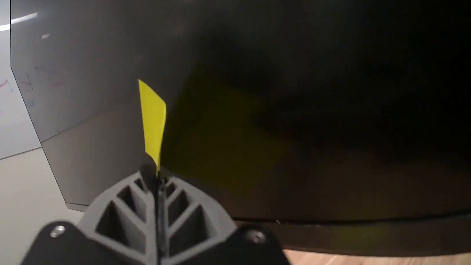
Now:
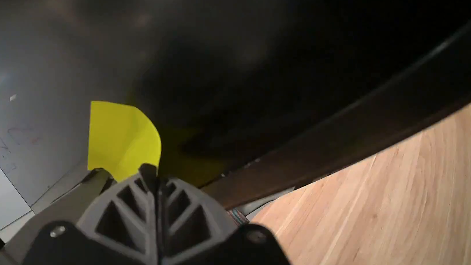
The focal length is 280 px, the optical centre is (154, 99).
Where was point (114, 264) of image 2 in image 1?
on the gripper
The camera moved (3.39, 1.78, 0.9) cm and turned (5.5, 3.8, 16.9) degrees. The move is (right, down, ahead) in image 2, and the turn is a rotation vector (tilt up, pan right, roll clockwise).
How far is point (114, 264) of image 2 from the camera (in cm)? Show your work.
In image 1: it moves with the camera, so can't triangulate
Depth: about 6.5 cm
